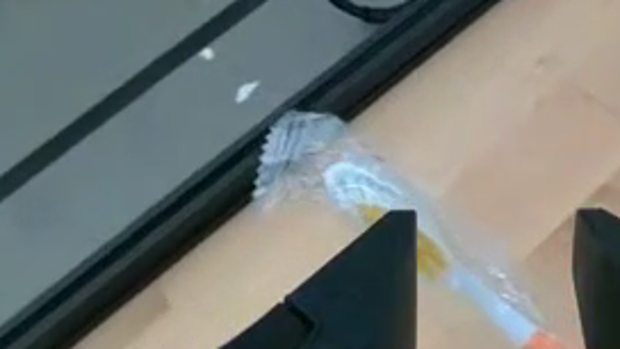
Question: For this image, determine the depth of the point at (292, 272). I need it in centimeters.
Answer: I'd estimate 32.9 centimeters.

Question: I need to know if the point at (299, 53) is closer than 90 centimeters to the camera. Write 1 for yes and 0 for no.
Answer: 0

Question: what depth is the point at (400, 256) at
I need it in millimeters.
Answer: That's 89 millimeters.

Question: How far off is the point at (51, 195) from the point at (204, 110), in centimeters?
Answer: Around 36.3 centimeters, point to point.

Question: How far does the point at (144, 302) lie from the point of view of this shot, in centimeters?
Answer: Maybe 35.0 centimeters.

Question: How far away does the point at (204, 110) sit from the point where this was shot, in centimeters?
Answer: Around 162.4 centimeters.

